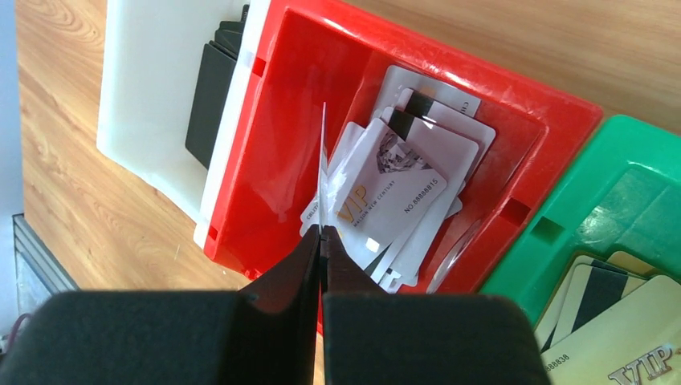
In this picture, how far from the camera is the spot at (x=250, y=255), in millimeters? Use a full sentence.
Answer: The distance between the lens and the spot at (x=250, y=255) is 208 mm.
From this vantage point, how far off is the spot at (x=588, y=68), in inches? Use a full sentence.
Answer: Looking through the camera, the spot at (x=588, y=68) is about 5.9 in away.
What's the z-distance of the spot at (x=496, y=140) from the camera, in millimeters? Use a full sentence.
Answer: The spot at (x=496, y=140) is at a depth of 168 mm.
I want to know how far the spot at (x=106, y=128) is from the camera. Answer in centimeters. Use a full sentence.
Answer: The spot at (x=106, y=128) lies at roughly 22.6 cm from the camera.
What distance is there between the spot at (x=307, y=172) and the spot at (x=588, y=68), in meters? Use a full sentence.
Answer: The distance of the spot at (x=307, y=172) from the spot at (x=588, y=68) is about 0.146 m.
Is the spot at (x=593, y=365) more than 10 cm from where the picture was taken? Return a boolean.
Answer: true
